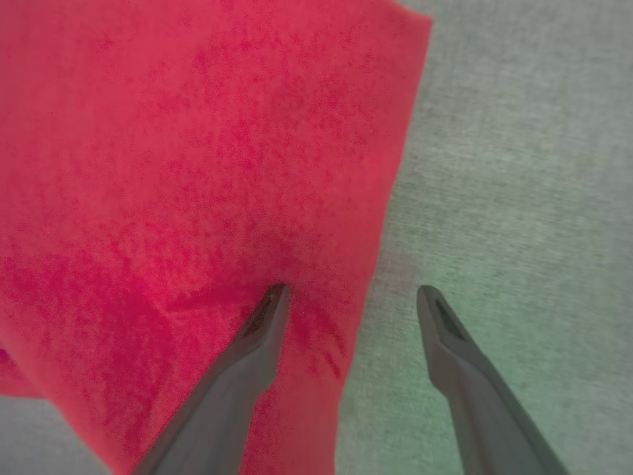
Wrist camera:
i need the depth for the point at [244, 162]
Use inches. Reply in plain English.
The camera sees the point at [244, 162] at a depth of 4.3 inches.
i need the depth for the point at [363, 60]
Use inches. Reply in plain English.
The camera sees the point at [363, 60] at a depth of 4.1 inches.
i need the depth for the point at [629, 245]
Use inches. Reply in plain English.
The camera sees the point at [629, 245] at a depth of 4.0 inches.
i need the depth for the point at [481, 319]
Use inches. Reply in plain English.
The camera sees the point at [481, 319] at a depth of 4.2 inches.
